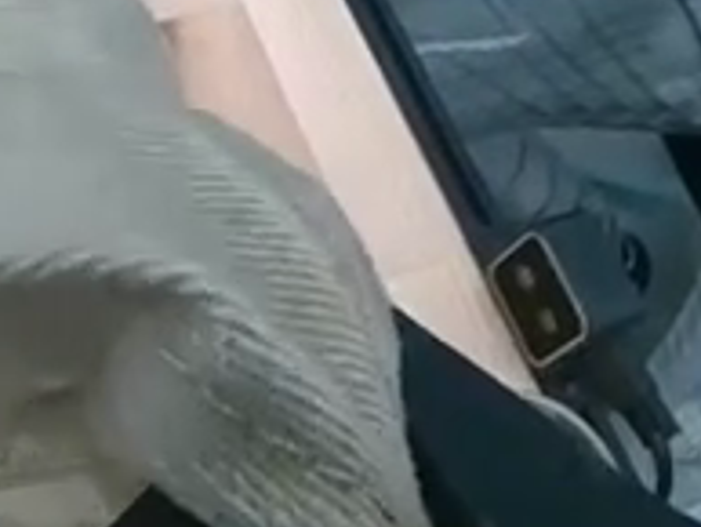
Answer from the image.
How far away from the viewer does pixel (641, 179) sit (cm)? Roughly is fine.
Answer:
In camera coordinates, pixel (641, 179) has a depth of 125 centimetres.
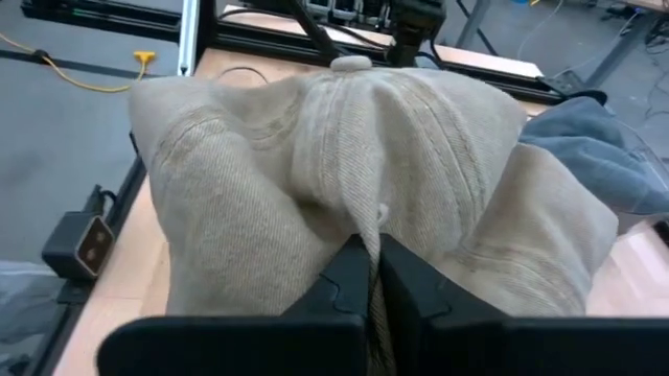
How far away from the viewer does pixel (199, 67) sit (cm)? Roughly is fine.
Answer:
In camera coordinates, pixel (199, 67) has a depth of 55 centimetres.
